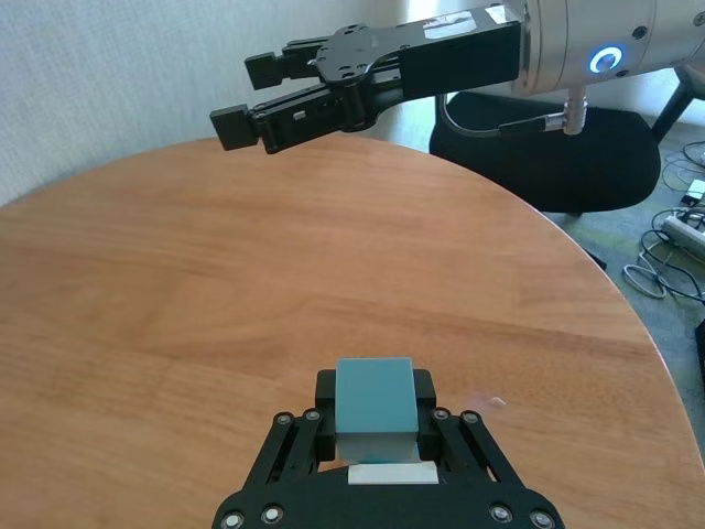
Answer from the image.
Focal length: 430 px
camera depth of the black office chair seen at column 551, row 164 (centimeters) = 95
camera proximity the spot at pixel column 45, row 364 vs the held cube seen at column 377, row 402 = held cube seen at column 377, row 402
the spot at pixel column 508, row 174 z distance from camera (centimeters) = 97
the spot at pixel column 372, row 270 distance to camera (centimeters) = 34
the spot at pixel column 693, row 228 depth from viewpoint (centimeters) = 131
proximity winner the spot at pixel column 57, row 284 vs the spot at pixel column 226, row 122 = spot at pixel column 226, row 122
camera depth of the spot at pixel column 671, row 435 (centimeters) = 24
